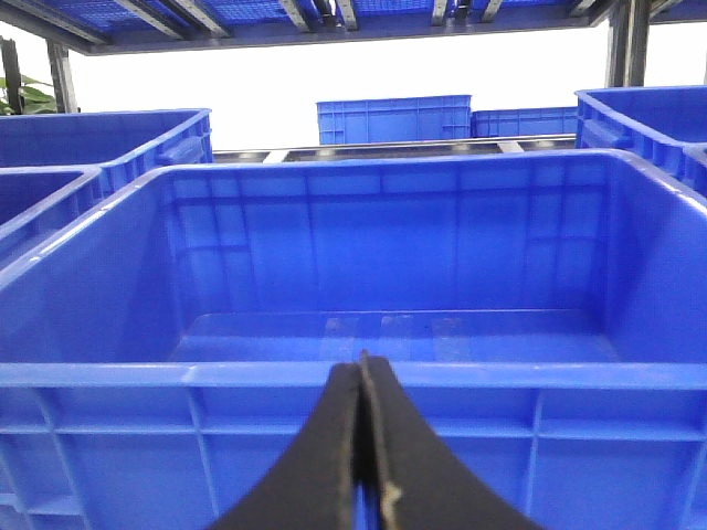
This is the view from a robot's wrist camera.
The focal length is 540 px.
Checking: how far is the spot at x=171, y=242 from the box at x=475, y=375?

about 38.4 cm

Please verify whether the lens is less than 30 cm from the spot at x=177, y=396. Write 1 for yes and 0 for no.

1

What distance is the box at x=475, y=375 from the camera at?

about 21.1 cm

how far away is the spot at x=343, y=402 from the spot at x=177, y=396

about 15.2 cm

